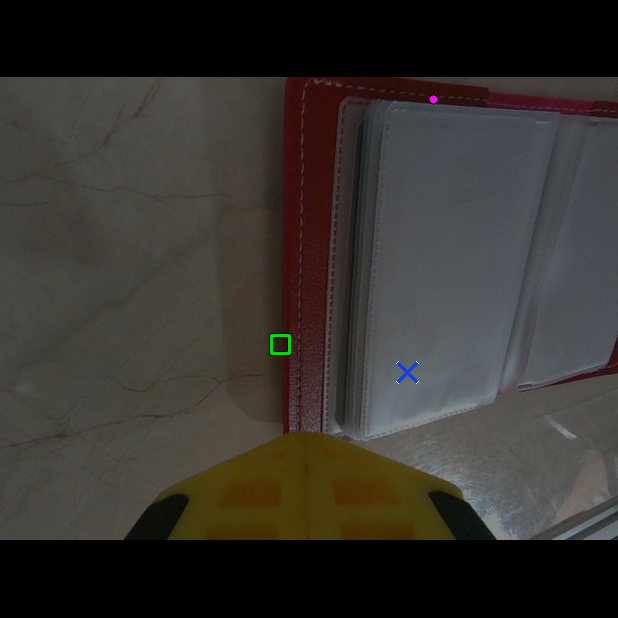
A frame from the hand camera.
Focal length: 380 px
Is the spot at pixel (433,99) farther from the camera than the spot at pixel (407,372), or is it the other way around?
the spot at pixel (407,372)
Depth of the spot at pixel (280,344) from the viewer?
10.8 cm
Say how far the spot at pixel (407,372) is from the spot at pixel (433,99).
7.4 cm
